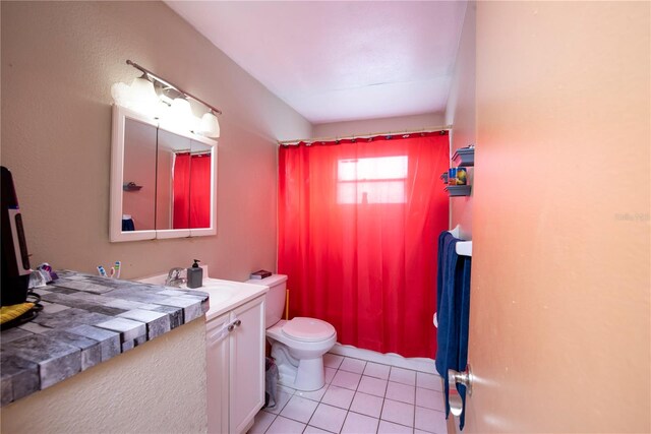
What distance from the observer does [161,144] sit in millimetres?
1409

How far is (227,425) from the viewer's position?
126 centimetres

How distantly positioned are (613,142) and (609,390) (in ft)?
0.72

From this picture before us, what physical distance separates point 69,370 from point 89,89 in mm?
1204

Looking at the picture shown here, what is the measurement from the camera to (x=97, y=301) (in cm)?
67

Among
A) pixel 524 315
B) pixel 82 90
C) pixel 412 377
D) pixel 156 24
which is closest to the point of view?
pixel 524 315

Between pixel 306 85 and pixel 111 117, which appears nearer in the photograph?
pixel 111 117

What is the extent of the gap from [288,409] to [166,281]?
3.97 ft

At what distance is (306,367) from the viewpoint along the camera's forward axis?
192 centimetres

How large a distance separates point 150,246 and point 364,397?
1781 millimetres

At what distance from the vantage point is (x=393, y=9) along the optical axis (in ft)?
4.62

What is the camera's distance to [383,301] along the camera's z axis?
2.23 m

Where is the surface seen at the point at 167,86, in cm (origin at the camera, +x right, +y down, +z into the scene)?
(-88, -72, 139)

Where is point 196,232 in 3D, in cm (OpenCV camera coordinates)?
(-83, 10, 161)

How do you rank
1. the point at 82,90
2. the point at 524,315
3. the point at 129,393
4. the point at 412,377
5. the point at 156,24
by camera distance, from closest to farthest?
the point at 524,315, the point at 129,393, the point at 82,90, the point at 156,24, the point at 412,377

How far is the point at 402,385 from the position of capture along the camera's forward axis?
1986 millimetres

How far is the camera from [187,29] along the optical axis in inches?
60.7

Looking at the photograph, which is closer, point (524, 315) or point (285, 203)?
point (524, 315)

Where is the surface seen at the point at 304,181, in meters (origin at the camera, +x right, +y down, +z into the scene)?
(-0.20, -0.35, 2.44)

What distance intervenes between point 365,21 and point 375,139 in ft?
2.97

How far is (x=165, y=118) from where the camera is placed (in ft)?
4.62

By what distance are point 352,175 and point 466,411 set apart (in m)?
1.83
